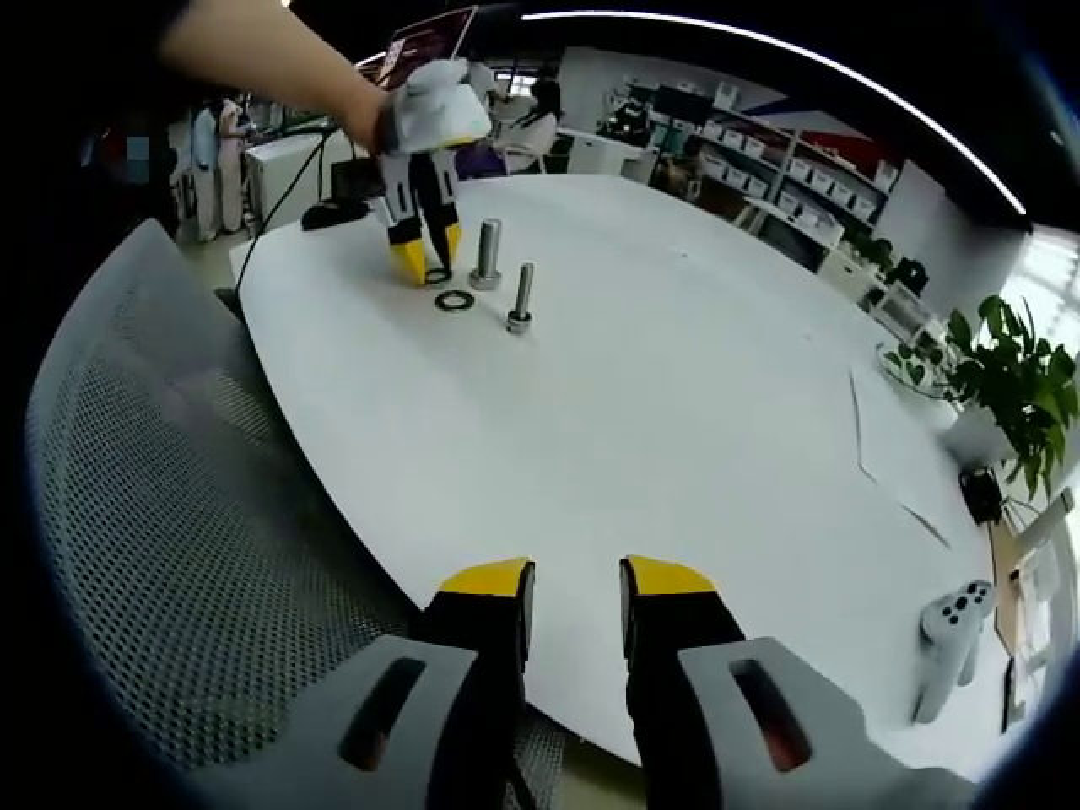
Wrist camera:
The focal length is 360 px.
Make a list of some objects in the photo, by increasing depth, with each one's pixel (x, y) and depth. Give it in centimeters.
silver metal bolt: [518, 319]; 28.7 cm
black metal washer: [451, 301]; 31.2 cm
silver metal bolt: [486, 275]; 32.8 cm
white storage bin: [799, 169]; 316.7 cm
white storage bin: [714, 167]; 392.4 cm

